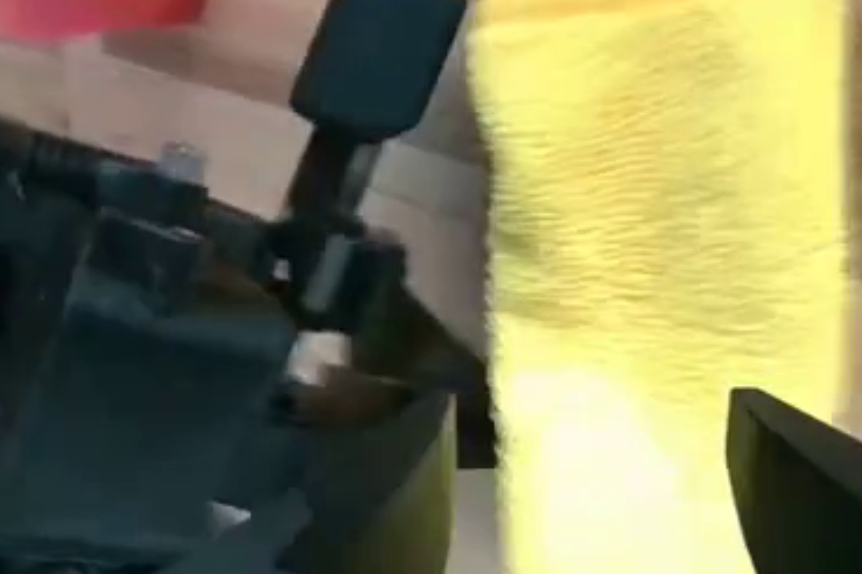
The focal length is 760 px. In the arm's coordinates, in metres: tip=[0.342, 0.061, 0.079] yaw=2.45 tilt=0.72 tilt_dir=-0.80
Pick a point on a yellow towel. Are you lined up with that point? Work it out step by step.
Yellow towel: at (661, 31)
Going straight down, the gripper lands at: (776, 322)
Gap right in the image ≈ -0.025 m
Gap up in the image ≈ 0.056 m
Image right, in the arm's axes = (cos(yaw), sin(yaw)) = (cos(2.45), sin(2.45)) = (-0.770, 0.638)
Image up, in the arm's axes = (-sin(yaw), cos(yaw)) = (-0.638, -0.770)
Move = gap right × image right + gap up × image up = -0.025 × (-0.770, 0.638) + 0.056 × (-0.638, -0.770) = (-0.016, -0.059) m
Target = tip + move = (0.342, 0.061) + (-0.016, -0.059) = (0.326, 0.002) m
Length of the move = √((-0.016)² + (-0.059)²) = 0.061 m
Lined up (within 0.02 m)? 0.061 ≥ 0.02, so no
